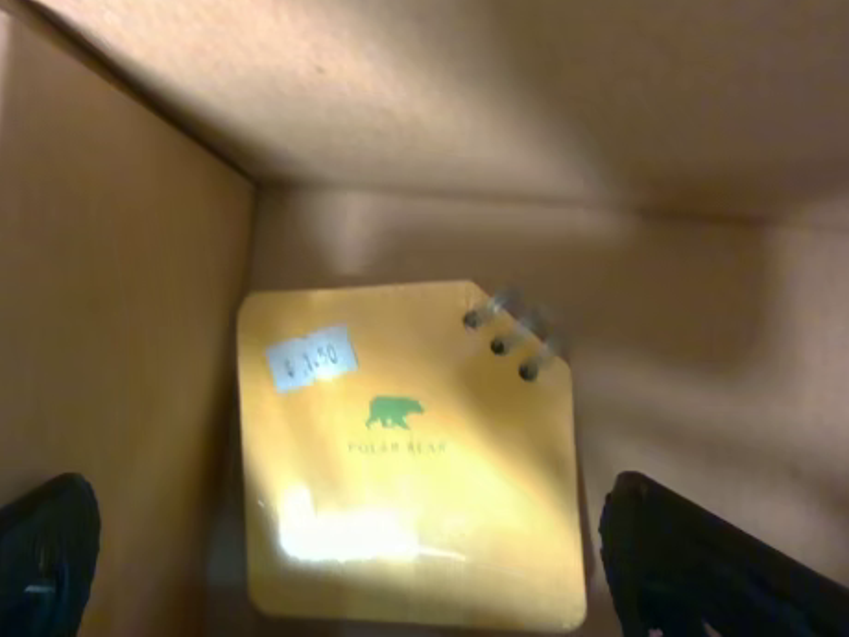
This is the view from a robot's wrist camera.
relative to the paper sticker, is the yellow notebook down or up in the photo
[A] up [B] down
B
Straight-line from the fingertips, is the green bear logo at most 3.1 cm away?
[A] Yes [B] No
B
to avoid bumping into the yellow notebook, should the gripper go left or right?
[A] left [B] right
A
